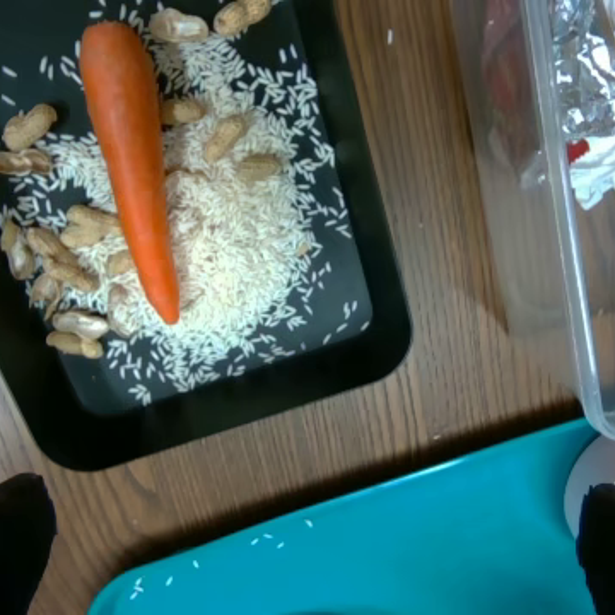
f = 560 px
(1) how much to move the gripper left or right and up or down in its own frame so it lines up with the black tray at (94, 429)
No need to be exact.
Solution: Left: 12 cm; down: 11 cm
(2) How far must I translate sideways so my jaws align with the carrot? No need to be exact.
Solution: Left: 8 cm
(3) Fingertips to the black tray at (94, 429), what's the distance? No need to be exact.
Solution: 23 cm
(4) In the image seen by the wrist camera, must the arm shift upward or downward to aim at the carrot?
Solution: Up
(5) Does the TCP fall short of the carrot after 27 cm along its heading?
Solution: No
